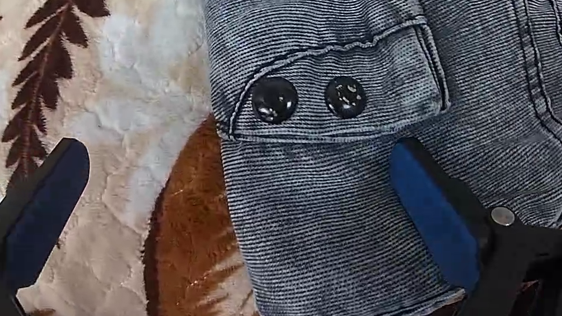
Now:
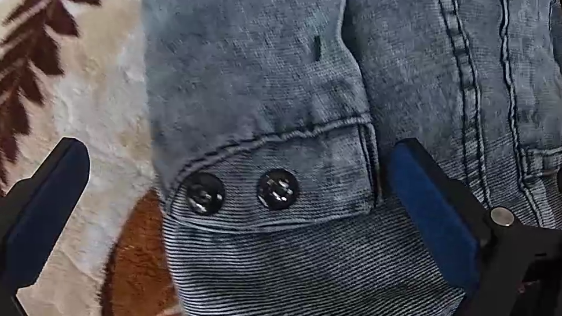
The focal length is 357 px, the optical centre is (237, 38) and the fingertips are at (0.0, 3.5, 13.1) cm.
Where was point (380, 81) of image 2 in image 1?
out of view
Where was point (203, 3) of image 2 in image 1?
out of view
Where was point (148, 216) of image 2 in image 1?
[200, 153]
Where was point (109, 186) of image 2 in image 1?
[158, 122]
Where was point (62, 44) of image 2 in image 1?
out of view
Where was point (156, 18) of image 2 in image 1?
out of view
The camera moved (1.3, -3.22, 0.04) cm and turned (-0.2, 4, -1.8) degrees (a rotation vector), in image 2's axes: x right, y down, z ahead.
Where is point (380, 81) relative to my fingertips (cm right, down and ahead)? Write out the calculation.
Match in image 1: out of view, so can't triangulate
Depth ≈ 12.0 cm
Right of the camera ≈ 5.1 cm
Down from the camera ≈ 1.5 cm
Offset = (right, down, depth) - fingertips = (5.1, 1.5, 12.0) - (0.0, 3.5, 13.1) = (5.1, -2.0, -1.1) cm
Is that point where the fingertips would close? no
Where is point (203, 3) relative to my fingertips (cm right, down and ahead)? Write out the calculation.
Match in image 1: out of view, so can't triangulate
Depth ≈ 13.6 cm
Right of the camera = (x - centre x) * depth / focal length = (203 - 237) * 13.6 / 357 = -1.3 cm
Down from the camera = (y - centre y) * depth / focal length = (3 - 38) * 13.6 / 357 = -1.3 cm
Offset = (right, down, depth) - fingertips = (-1.3, -1.3, 13.6) - (0.0, 3.5, 13.1) = (-1.3, -4.8, 0.5) cm
Is that point where the fingertips would close? no
